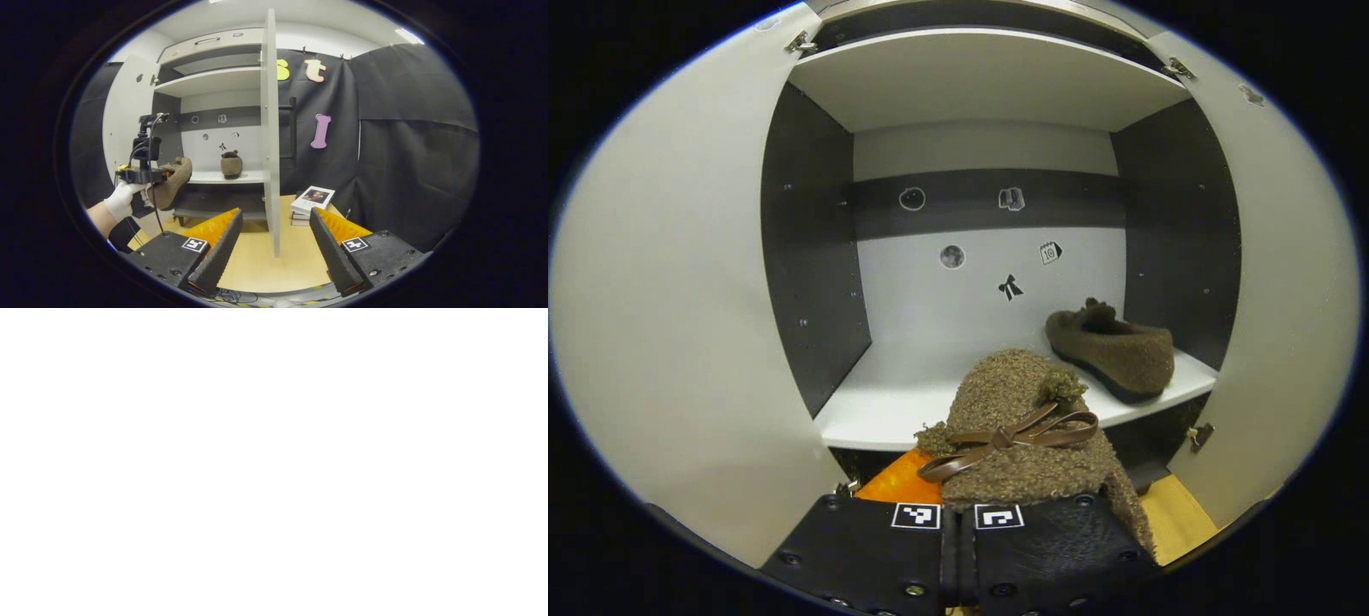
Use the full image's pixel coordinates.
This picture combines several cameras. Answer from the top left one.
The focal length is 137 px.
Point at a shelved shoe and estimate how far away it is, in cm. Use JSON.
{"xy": [231, 164], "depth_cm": 48.1}
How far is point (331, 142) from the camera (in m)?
1.03
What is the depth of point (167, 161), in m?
0.51
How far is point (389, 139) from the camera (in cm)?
69.6
